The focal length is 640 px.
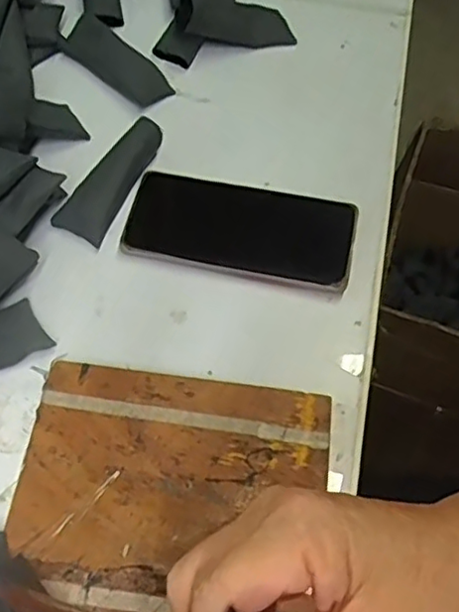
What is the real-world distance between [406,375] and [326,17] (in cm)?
43.1

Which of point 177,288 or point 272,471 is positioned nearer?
point 272,471

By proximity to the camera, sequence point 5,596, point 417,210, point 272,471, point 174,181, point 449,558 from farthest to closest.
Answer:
point 417,210, point 174,181, point 272,471, point 5,596, point 449,558

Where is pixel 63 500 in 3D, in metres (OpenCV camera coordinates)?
(-0.094, 0.111, 0.356)

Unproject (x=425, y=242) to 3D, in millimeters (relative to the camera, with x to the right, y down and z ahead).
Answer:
(329, -106, 1095)

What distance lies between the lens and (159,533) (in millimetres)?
348

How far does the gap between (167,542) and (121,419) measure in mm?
78

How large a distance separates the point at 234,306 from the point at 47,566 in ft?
0.661

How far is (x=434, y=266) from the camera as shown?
1.079 meters

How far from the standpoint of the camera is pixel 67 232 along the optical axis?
46.3 centimetres

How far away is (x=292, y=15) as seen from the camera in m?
0.599

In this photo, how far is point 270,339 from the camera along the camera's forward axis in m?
0.432

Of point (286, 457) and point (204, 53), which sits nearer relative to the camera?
point (286, 457)

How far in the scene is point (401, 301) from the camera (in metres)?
1.020

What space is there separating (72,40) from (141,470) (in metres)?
0.383

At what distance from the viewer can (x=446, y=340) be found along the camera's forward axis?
0.745 meters

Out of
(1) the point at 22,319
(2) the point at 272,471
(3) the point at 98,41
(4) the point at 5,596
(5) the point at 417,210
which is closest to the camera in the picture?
(4) the point at 5,596

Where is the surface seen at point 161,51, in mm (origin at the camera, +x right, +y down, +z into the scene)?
(-59, -217, 560)

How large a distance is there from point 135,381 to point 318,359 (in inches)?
4.86

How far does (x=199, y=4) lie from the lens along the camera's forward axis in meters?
0.551

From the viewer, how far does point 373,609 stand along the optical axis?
0.188 m

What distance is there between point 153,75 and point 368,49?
19.7 centimetres

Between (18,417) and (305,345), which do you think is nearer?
(18,417)
